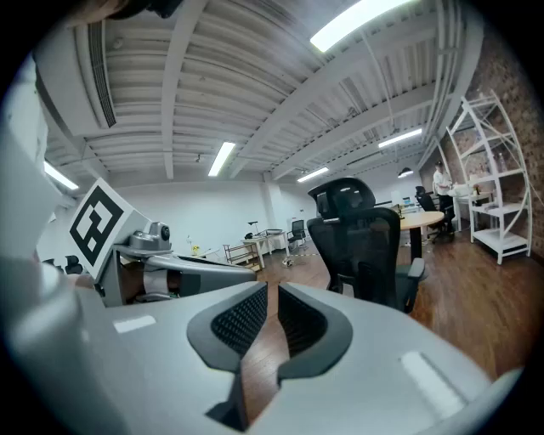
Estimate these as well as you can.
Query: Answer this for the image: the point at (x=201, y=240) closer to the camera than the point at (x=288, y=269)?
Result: no
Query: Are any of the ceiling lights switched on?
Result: Yes, they are.
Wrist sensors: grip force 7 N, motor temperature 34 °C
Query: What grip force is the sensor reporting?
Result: The grip force is 7 N.
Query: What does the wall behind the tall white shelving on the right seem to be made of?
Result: It seems to be made of brick.
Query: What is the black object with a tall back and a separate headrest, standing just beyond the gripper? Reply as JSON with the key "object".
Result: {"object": "office chair"}
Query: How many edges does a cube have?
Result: A cube has 12 edges.
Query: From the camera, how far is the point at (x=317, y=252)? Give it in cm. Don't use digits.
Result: three hundred forty centimetres
